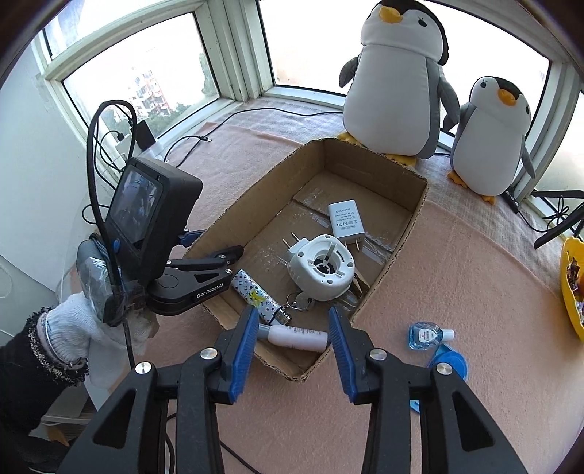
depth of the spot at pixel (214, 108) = 49.9 centimeters
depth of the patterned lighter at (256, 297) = 23.2 centimeters
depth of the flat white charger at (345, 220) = 25.1 centimeters
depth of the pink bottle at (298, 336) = 19.6 centimeters
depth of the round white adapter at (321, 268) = 21.3 centimeters
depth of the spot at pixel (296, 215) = 29.7 centimeters
